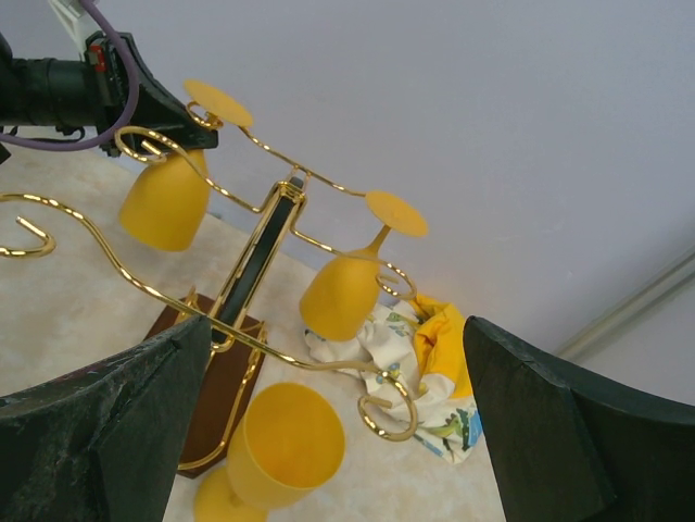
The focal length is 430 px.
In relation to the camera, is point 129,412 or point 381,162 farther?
point 381,162

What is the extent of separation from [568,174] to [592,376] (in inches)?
22.88

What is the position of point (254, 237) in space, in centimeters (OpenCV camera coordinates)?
(-5.8, -1.7, 26.8)

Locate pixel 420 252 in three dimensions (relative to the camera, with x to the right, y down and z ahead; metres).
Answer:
(0.122, -0.019, 0.707)

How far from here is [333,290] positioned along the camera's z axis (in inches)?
18.63

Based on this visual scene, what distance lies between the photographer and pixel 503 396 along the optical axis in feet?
0.371

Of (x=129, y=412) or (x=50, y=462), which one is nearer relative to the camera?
(x=50, y=462)

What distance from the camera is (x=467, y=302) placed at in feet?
2.453

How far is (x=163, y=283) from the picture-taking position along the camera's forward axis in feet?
1.839

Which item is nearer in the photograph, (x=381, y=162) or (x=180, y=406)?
(x=180, y=406)

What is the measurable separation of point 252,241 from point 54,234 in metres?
0.412

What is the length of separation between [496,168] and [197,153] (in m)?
0.404

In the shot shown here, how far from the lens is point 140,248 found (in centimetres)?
58.3

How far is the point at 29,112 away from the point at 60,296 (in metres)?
0.212

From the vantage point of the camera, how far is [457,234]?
0.677 meters

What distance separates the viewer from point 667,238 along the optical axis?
0.617 meters

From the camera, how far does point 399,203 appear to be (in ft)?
1.545

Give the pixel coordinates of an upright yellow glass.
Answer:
(285,444)
